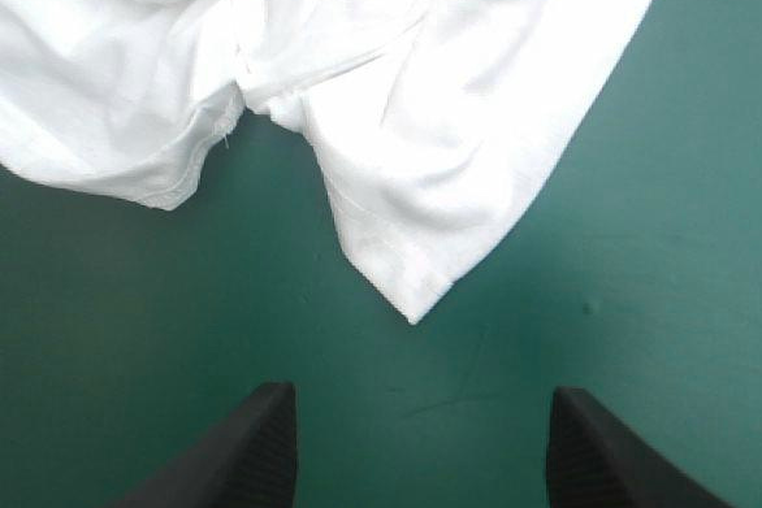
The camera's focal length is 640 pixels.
Does the hemmed sleeve at (437, 139) lie within 200mm of the gripper's fingertips in a direct line?
yep
Would the gripper fingertips undershoot the T-shirt at (437, 96) given a forward move of 300mm?
nope
